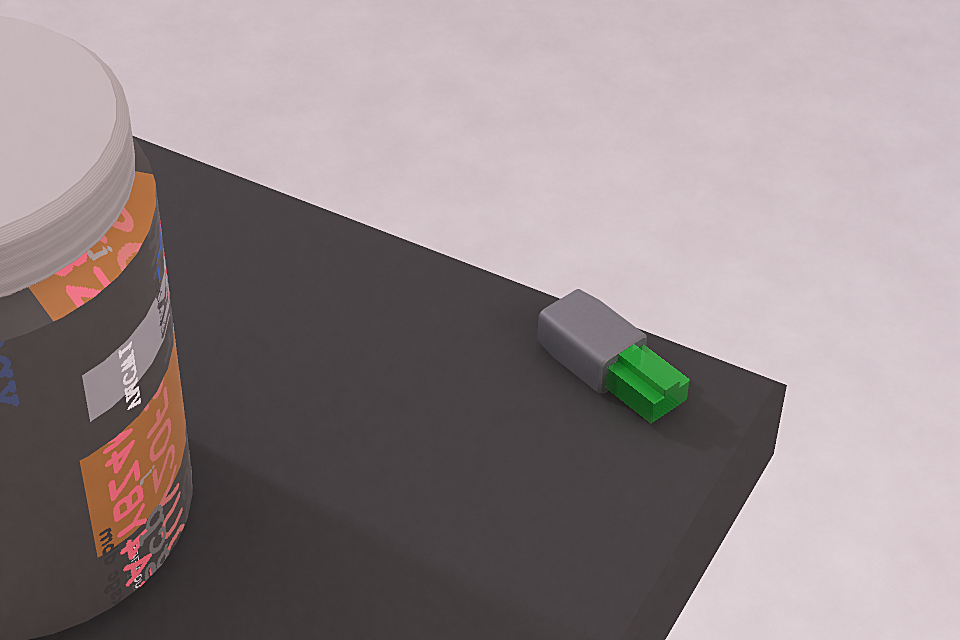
### Can the hand, opened 4 centimeters, get around the plug? Return a boolean.
true

### Please, the length of the plug (cm)?
3.8 centimeters

